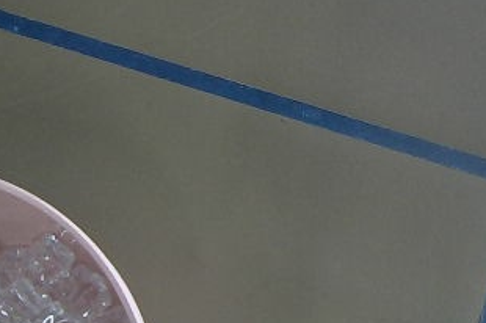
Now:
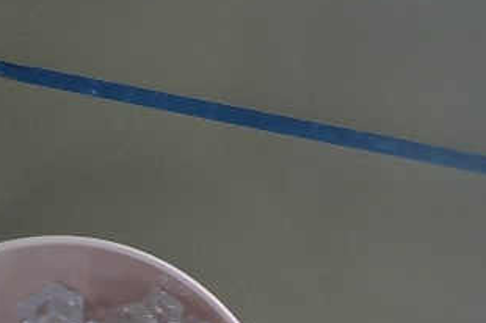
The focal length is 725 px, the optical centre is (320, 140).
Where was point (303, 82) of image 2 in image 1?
[232, 41]
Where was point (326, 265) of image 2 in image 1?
[234, 230]
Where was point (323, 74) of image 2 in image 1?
[254, 35]
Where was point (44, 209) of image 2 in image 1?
out of view
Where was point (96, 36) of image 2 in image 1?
out of view
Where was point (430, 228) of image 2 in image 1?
[344, 203]
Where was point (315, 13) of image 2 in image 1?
out of view
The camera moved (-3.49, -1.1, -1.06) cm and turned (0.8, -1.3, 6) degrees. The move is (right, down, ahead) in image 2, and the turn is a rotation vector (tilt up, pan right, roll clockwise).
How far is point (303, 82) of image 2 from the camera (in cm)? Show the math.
In image 1: (232, 41)
Lens distortion: small
Corrected for the turn = (232, 41) rotated by (-0.8, 1.3, -6) degrees = (239, 60)
Parallax in x = 239 - 303 = -64 px
Pixels from centre = 239 - 320 = -81 px
Depth = (focal length · move right - pixels from centre · move ahead) / parallax = (725 · (-3.49) - (-81) · (-1.06)) / (-64) = (-2530.25 - 85.86) / (-64) = -2616.11 / (-64) = 40.9 cm
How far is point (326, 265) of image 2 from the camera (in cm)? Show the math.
In image 1: (234, 230)
Lens distortion: small
Corrected for the turn = (234, 230) rotated by (-0.8, 1.3, -6) degrees = (261, 248)
Parallax in x = 261 - 326 = -65 px
Pixels from centre = 261 - 320 = -59 px
Depth = (focal length · move right - pixels from centre · move ahead) / parallax = (725 · (-3.49) - (-59) · (-1.06)) / (-65) = (-2530.25 - 62.54) / (-65) = -2592.79 / (-65) = 39.9 cm
